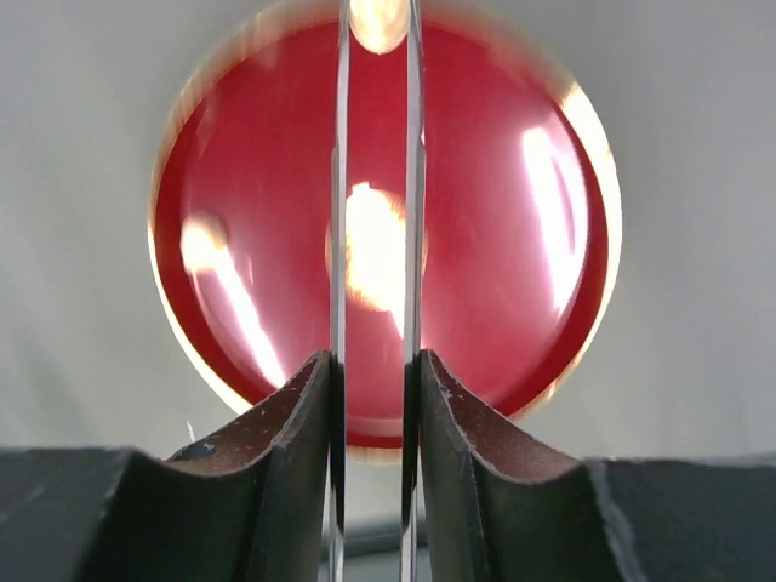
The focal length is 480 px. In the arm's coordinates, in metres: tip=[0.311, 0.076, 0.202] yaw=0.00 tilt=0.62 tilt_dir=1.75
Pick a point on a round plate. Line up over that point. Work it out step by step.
Round plate: at (521, 257)
Where the gripper would land: (413, 254)
Error right in the picture ≈ 0.074 m
Error up in the picture ≈ 0.000 m
Picture right, in the arm's axes = (cos(yaw), sin(yaw)) = (cos(0.00), sin(0.00)) = (1.000, 0.000)
Picture up, in the arm's axes = (-sin(yaw), cos(yaw)) = (0.000, 1.000)
Move = error right × picture right + error up × picture up = 0.074 × (1.000, 0.000) + 0.000 × (0.000, 1.000) = (0.074, 0.000) m
Goal = tip + move = (0.311, 0.076) + (0.074, 0.000) = (0.385, 0.076) m
Length of the move = √(0.074² + 0.000²) = 0.074 m
Already lined up (within 0.02 m)? 0.074 ≥ 0.02, so no
